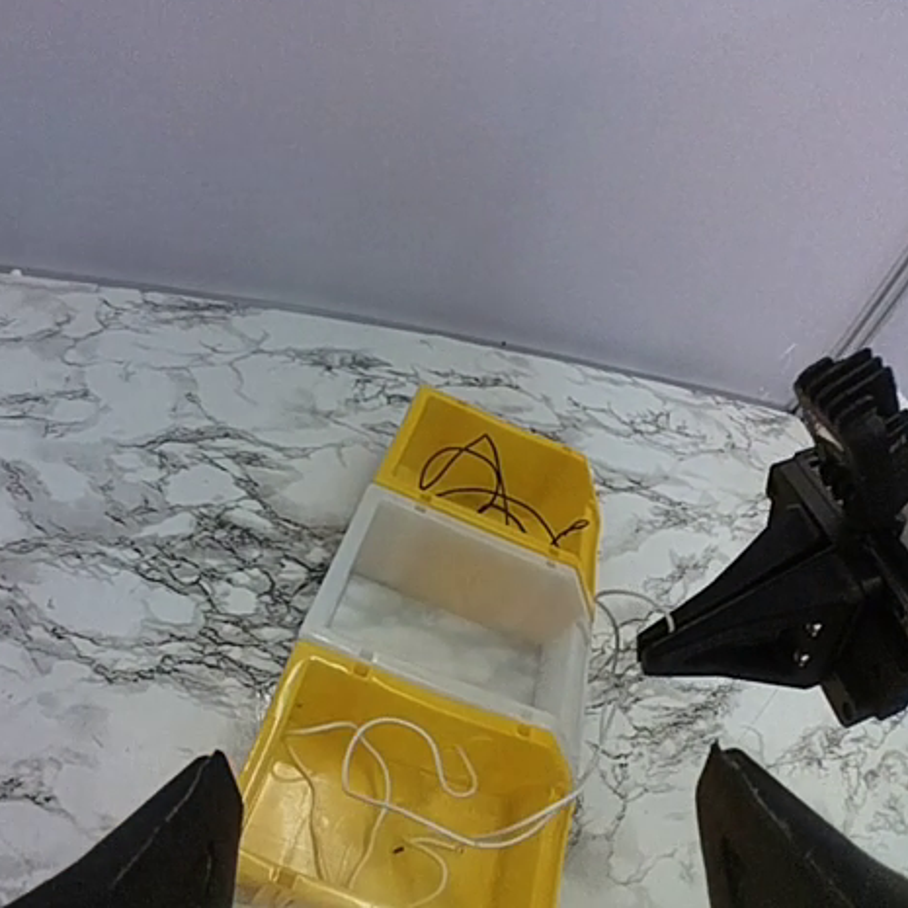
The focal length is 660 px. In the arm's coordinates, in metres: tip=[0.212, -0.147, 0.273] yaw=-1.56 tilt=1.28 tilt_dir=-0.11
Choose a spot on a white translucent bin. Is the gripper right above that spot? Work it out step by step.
White translucent bin: at (426, 596)
Spot straight below the gripper: below the picture
Gap right in the picture ≈ 0.073 m
Gap up in the picture ≈ 0.228 m
Picture right, in the arm's axes = (cos(yaw), sin(yaw)) = (cos(-1.56), sin(-1.56)) = (0.011, -1.000)
Picture up, in the arm's axes = (-sin(yaw), cos(yaw)) = (1.000, 0.011)
Move = gap right * picture right + gap up * picture up = 0.073 * (0.011, -1.000) + 0.228 * (1.000, 0.011) = (0.229, -0.070) m
Target = tip + move = (0.212, -0.147) + (0.229, -0.070) = (0.441, -0.217) m
Length of the move = sqrt(0.229^2 + (-0.070)^2) = 0.239 m
Lined up (within 0.02 m)? 0.239 >= 0.02, so no
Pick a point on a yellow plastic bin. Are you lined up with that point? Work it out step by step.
Yellow plastic bin: at (461, 459)
Spot straight below the gripper: below the picture
Gap right in the picture ≈ 0.086 m
Gap up in the picture ≈ 0.332 m
Picture right, in the arm's axes = (cos(yaw), sin(yaw)) = (cos(-1.56), sin(-1.56)) = (0.011, -1.000)
Picture up, in the arm's axes = (-sin(yaw), cos(yaw)) = (1.000, 0.011)
Move = gap right * picture right + gap up * picture up = 0.086 * (0.011, -1.000) + 0.332 * (1.000, 0.011) = (0.333, -0.082) m
Target = tip + move = (0.212, -0.147) + (0.333, -0.082) = (0.545, -0.229) m
Length of the move = sqrt(0.333^2 + (-0.082)^2) = 0.343 m
Lined up (within 0.02 m)? 0.343 >= 0.02, so no
